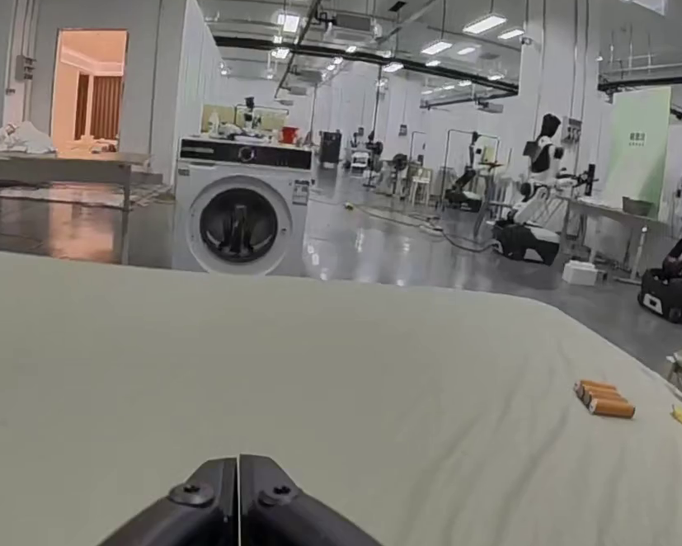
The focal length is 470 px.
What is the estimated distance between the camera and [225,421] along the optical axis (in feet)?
1.550

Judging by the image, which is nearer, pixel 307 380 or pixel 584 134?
pixel 307 380

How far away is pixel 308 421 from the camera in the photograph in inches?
19.82

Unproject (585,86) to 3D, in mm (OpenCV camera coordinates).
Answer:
(3847, -2752, 6310)

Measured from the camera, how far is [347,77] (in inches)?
293.95

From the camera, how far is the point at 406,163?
7613 mm

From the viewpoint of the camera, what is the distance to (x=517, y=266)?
4.460 meters

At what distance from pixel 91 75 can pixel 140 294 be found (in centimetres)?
694.5

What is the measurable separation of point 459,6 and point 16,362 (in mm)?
8968

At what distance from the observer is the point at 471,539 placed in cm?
35.7

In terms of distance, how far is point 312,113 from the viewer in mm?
7511

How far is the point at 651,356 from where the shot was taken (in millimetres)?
2500

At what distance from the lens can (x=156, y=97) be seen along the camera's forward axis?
6023 mm

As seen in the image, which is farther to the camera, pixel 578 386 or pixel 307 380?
pixel 578 386

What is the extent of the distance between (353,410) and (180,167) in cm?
160.9

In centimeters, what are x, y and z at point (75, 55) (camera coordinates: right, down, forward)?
(-397.8, -340.3, 590.1)

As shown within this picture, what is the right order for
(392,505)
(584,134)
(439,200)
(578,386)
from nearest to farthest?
(392,505)
(578,386)
(584,134)
(439,200)

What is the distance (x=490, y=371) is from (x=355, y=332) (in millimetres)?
228

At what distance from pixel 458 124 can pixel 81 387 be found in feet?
26.938

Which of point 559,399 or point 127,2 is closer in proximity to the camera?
point 559,399

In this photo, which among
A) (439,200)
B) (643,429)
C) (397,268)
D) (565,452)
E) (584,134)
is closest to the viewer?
(565,452)

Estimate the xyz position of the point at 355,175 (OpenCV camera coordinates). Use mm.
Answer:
(266, -1582, 7554)

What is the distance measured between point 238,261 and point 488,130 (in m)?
6.988
